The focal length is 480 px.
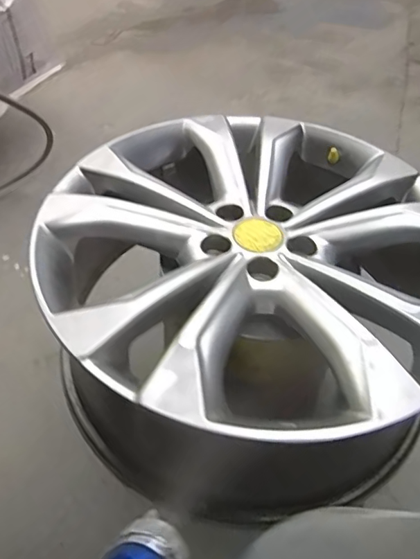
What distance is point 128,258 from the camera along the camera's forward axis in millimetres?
1144

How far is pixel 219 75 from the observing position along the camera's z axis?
5.828ft

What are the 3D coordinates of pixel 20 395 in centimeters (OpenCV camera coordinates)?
(-32.3, 19.3, 85.9)

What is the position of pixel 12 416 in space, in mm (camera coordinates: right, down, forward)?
(-325, 222, 835)

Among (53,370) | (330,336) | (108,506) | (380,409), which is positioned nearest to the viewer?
(380,409)

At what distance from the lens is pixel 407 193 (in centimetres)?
68.9

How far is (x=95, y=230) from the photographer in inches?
23.19

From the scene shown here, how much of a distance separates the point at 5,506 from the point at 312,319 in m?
0.54

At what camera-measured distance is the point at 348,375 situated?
0.46m

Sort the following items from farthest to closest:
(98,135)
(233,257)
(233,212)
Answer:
(98,135) > (233,212) > (233,257)

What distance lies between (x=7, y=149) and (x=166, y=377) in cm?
110.5

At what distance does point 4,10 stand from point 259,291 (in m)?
1.04

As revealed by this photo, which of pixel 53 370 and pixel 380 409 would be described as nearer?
pixel 380 409

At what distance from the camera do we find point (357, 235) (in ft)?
2.00

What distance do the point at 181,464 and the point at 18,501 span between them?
1.094 feet

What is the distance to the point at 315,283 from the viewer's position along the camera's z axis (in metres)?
0.54

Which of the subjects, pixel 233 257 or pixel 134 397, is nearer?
pixel 134 397

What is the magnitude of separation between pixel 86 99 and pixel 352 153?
4.280ft

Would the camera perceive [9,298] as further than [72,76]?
No

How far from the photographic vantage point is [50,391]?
2.836 feet

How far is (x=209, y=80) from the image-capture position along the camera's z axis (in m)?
1.74

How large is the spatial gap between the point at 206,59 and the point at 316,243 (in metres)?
1.59

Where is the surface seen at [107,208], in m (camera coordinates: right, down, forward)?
(-0.129, -0.092, 0.604)
